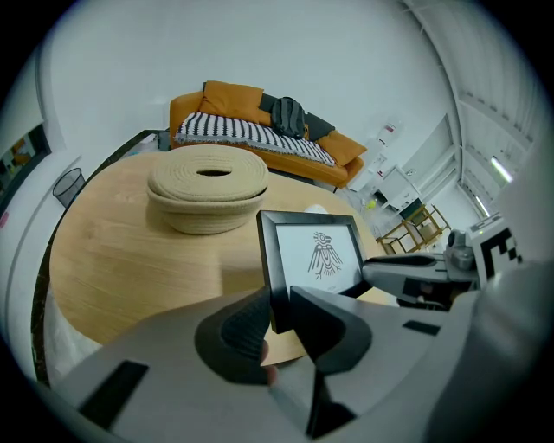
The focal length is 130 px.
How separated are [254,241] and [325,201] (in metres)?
0.333

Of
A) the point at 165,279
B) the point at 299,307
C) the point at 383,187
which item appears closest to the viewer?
the point at 299,307

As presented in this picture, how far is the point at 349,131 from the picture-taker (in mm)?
1376

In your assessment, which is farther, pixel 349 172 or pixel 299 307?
pixel 349 172

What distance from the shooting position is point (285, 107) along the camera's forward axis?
1.010 m

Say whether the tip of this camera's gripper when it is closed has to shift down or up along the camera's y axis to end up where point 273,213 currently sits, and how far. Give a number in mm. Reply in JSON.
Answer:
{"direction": "up", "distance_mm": 62}

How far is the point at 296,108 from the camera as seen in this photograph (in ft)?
3.407

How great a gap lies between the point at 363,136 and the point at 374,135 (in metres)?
0.189

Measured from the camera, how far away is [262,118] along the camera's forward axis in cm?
101.3

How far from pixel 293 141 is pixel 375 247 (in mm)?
1028

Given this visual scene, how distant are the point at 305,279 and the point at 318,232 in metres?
0.054

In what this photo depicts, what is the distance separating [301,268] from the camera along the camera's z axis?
12.3cm

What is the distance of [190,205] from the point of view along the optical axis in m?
0.161

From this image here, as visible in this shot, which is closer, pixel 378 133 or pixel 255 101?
pixel 255 101

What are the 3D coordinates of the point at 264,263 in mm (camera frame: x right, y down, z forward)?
(-11, 37, 115)

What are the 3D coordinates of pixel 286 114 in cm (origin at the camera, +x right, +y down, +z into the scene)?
(9.6, -102.3, 102.9)

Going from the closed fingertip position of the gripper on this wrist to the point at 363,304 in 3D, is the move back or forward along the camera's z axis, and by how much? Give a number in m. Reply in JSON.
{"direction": "back", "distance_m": 0.047}

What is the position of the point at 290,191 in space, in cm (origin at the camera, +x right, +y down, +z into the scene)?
(4.4, -10.0, 41.4)

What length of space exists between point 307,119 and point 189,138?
1203 mm

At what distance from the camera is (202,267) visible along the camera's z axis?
196mm

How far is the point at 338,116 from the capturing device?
1.220m

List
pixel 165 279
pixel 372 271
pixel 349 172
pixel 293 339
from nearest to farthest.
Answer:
pixel 372 271, pixel 165 279, pixel 293 339, pixel 349 172

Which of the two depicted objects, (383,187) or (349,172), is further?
(383,187)

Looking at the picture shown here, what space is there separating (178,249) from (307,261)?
213mm

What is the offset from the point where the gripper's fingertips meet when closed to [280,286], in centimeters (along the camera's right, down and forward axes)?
(-0.4, 0.5, 0.0)

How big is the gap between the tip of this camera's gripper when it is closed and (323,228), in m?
0.074

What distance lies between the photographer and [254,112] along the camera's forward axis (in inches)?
36.89
